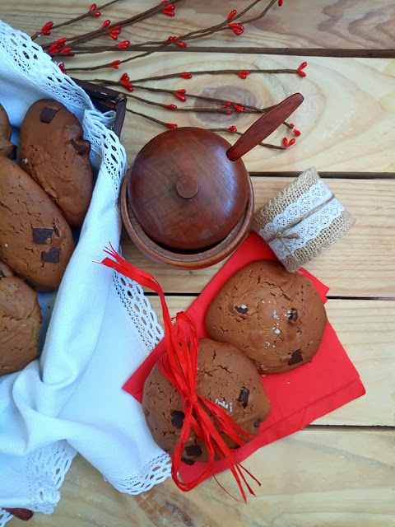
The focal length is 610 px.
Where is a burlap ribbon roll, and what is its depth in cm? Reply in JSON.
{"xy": [302, 221], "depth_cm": 44.9}
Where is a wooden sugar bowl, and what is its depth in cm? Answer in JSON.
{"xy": [193, 192], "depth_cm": 40.3}
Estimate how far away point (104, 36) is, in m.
0.50
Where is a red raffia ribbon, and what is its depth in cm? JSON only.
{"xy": [185, 387], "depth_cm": 44.1}
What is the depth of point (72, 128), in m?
0.44
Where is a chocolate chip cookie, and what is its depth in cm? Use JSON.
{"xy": [213, 386], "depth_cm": 45.4}
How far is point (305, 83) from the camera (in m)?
0.51
